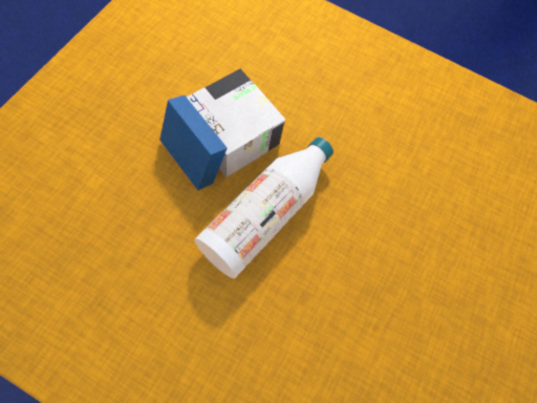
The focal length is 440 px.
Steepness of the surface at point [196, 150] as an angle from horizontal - 73°
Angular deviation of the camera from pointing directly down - 24°
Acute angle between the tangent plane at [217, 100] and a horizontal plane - 0°
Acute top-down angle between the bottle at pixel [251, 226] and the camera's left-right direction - 49°
